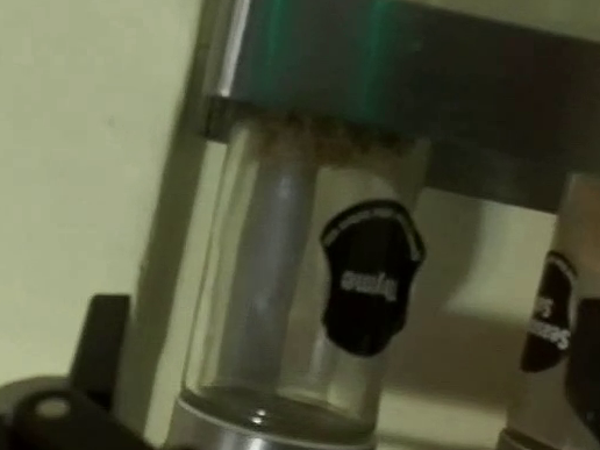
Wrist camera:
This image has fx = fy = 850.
What is the Euclidean distance between the steel-fronted bottom shelf at column 552, row 109 and point column 447, row 309? (Unit: cm) Just the number.
Answer: 9.8
Determine whether the steel-fronted bottom shelf at column 552, row 109 is positioned at a distance of less than 9 centimetres from the camera. (Y/N)
Answer: N.
the depth at point column 90, row 425? (Unit: cm) Just the number.
Answer: 11.0
How far does point column 504, row 99 lie from the point of view of this shot? (Unit: cm) Just the number.
Answer: 17.2
which one is more distant point column 576, row 426 or point column 447, row 309
Answer: point column 447, row 309
I'd like the distance from the camera to point column 469, row 138. (Unit: cm) Just the number.
Answer: 17.1
How far is it from point column 509, row 341 over to point column 576, row 426? (Unit: cm) Just the number.
Answer: 4.5
What's the depth of point column 509, row 341 in this frame? (Unit: cm) Just the number.
Answer: 26.2
